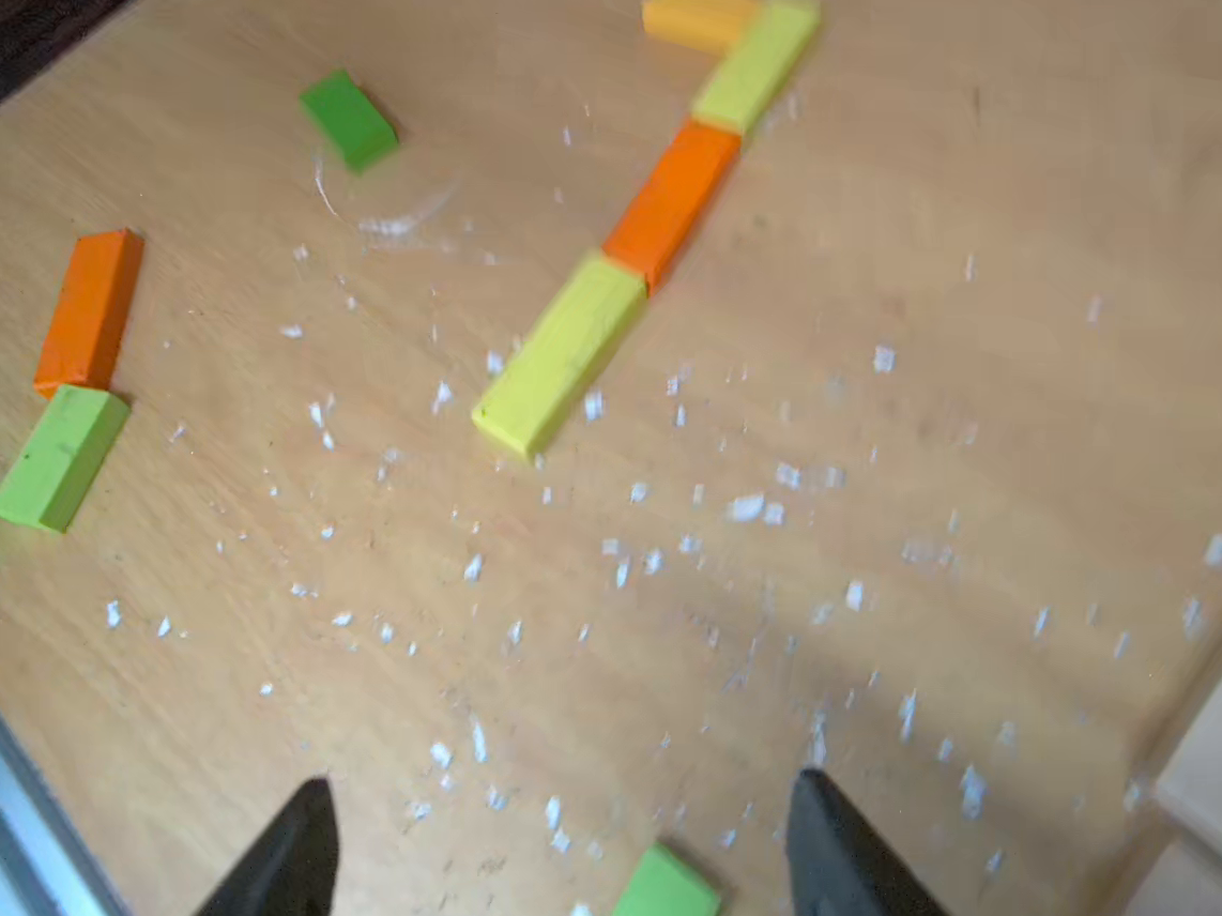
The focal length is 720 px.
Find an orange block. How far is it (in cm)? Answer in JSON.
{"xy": [79, 353], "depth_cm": 34.5}
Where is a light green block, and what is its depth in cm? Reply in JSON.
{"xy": [750, 77], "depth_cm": 35.4}
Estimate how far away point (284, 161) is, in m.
0.404
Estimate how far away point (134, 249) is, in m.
0.384
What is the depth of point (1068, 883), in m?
0.205
